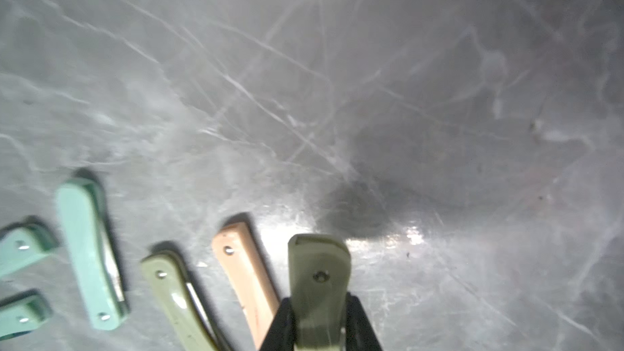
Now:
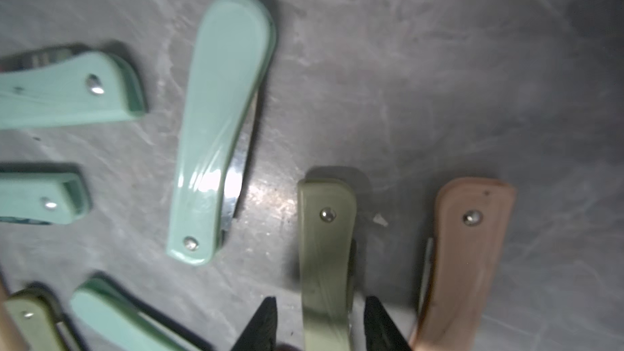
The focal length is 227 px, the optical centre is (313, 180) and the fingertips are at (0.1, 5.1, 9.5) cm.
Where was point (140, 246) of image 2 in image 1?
[87, 328]
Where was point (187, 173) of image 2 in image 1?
[84, 275]
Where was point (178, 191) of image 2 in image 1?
[83, 287]
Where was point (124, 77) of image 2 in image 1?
[36, 234]
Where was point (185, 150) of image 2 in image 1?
[77, 263]
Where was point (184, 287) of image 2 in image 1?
[122, 346]
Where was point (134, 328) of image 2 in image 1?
out of view
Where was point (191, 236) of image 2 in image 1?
[101, 312]
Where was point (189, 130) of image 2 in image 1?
[73, 252]
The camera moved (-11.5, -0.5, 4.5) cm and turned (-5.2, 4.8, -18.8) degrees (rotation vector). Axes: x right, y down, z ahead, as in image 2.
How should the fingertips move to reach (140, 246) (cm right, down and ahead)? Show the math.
Match in image 1: (87, 328)
Lens distortion: small
With the camera's turn undone = (87, 328) rotated by (5.2, -4.8, 18.8) degrees = (20, 227)
Disparity in x = 20 − 140 = -120 px
Pixels from centre = 20 − 313 = -293 px
Depth = (focal length × move right − pixels from centre × move ahead) / disparity = (227 × (-11.5) − (-293) × 4.5) / (-120) = (-2610.5 − (-1318.5)) / (-120) = -1292 / (-120) = 10.8 cm
Right of the camera ≈ -8.3 cm
Down from the camera ≈ 2.9 cm
Offset = (right, down, depth) − fingertips = (-8.3, 2.9, 10.8) − (0.1, 5.1, 9.5) = (-8.4, -2.2, 1.3) cm
If I closed now, would that point be between the fingertips? no
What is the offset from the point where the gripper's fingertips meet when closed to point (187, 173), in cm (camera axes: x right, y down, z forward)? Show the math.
Match in image 1: (84, 275)
Lens distortion: small
With the camera's turn undone = (84, 275) rotated by (5.2, -4.8, 18.8) degrees = (30, 173)
Disparity in x = 30 − 187 = -157 px
Pixels from centre = 30 − 313 = -283 px
Depth = (focal length × move right − pixels from centre × move ahead) / disparity = (227 × (-11.5) − (-283) × 4.5) / (-157) = (-2610.5 − (-1273.5)) / (-157) = -1337 / (-157) = 8.5 cm
Right of the camera = (x − centre x) × depth / focal length = (187 − 313) × 8.5 / 227 = -4.7 cm
Down from the camera = (y − centre y) × depth / focal length = (173 − 180) × 8.5 / 227 = -0.3 cm
Offset = (right, down, depth) − fingertips = (-4.7, -0.3, 8.5) − (0.1, 5.1, 9.5) = (-4.8, -5.4, -1.0) cm
If I closed now, would that point be between the fingertips? no
